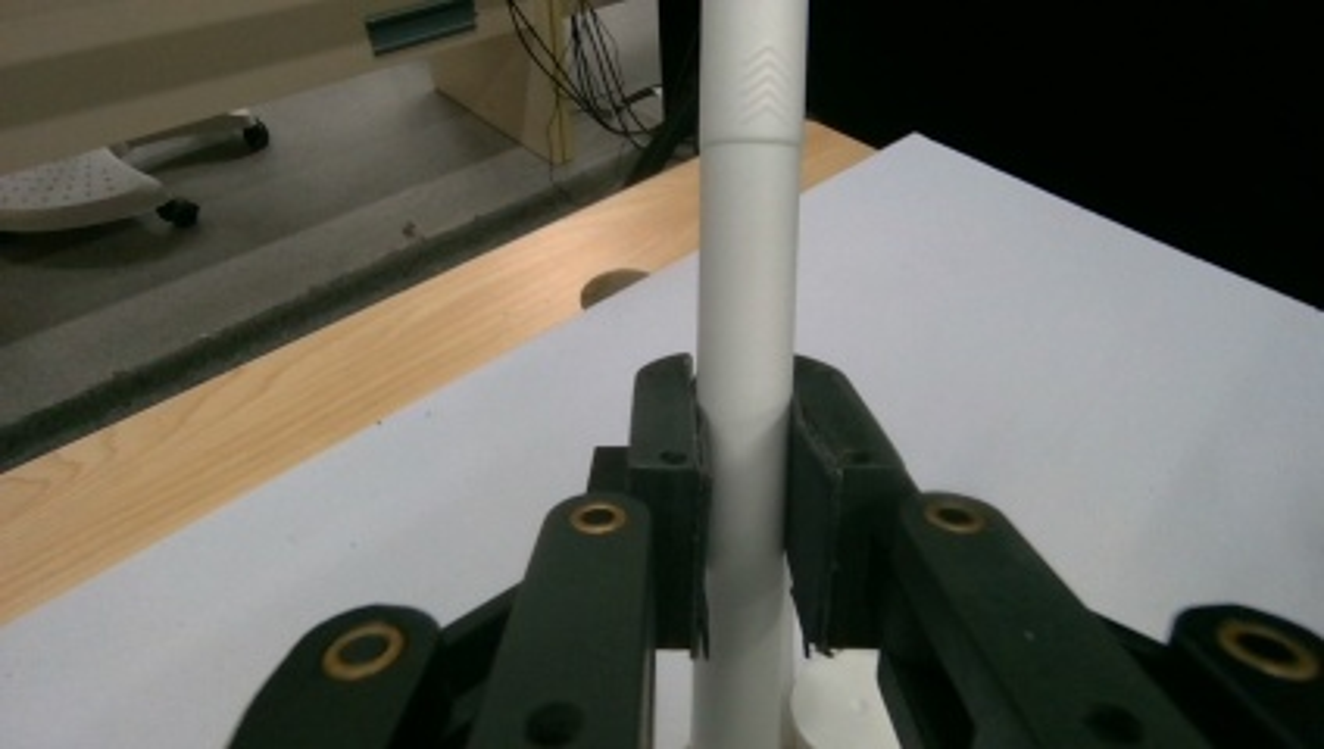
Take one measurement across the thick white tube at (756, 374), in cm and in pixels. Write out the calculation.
Physical span ≈ 1.3 cm
Endpoints: (696, 373), (790, 375)
Span in the image = √((790 - 696)² + (375 - 373)²) = 94 px
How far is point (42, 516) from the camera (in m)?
0.274
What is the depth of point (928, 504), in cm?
7.3
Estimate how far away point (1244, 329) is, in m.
0.340
